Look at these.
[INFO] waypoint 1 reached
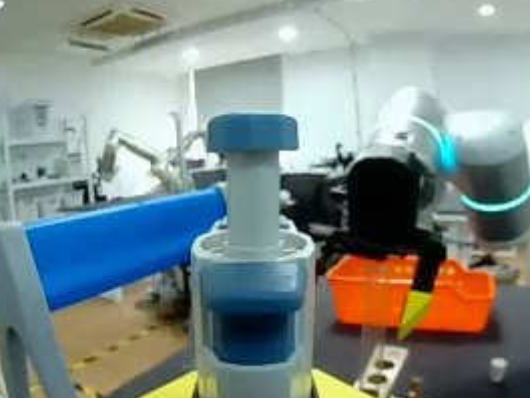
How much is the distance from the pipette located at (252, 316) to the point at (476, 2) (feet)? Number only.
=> 15.5
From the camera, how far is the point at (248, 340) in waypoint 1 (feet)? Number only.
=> 0.3
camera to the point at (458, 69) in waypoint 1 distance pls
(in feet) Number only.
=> 16.0
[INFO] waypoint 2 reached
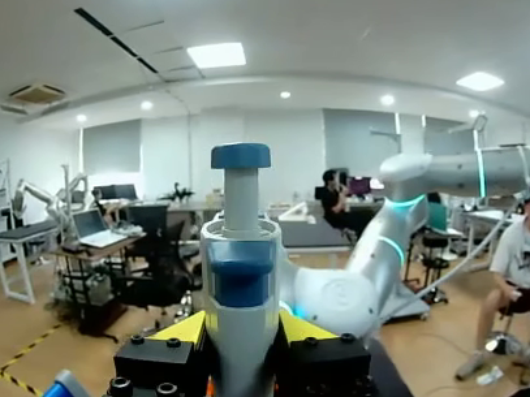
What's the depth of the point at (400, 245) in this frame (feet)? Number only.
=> 1.6
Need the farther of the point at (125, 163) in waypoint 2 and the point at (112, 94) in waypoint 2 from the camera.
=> point at (125, 163) in waypoint 2
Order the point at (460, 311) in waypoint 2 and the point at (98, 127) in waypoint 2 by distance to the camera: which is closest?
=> point at (460, 311) in waypoint 2
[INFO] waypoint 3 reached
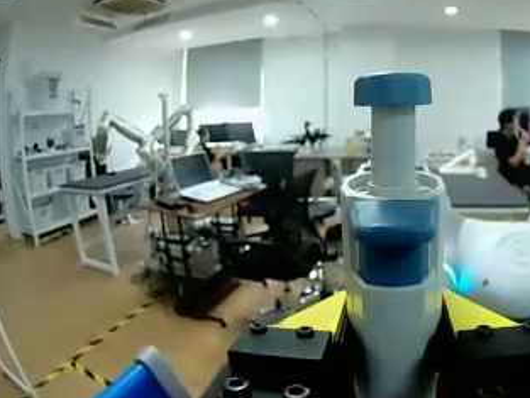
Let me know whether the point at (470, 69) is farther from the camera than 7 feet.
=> Yes
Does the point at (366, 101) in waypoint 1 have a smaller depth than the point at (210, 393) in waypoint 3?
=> No
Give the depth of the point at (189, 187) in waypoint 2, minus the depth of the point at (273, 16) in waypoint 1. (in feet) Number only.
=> 3.6
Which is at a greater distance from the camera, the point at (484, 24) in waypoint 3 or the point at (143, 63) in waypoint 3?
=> point at (143, 63) in waypoint 3
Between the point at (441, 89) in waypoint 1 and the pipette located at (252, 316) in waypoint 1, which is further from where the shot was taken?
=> point at (441, 89) in waypoint 1
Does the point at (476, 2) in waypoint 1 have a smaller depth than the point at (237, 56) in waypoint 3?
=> Yes
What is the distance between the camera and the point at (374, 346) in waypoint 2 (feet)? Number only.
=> 2.2
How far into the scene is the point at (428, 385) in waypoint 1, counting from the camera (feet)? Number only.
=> 1.6
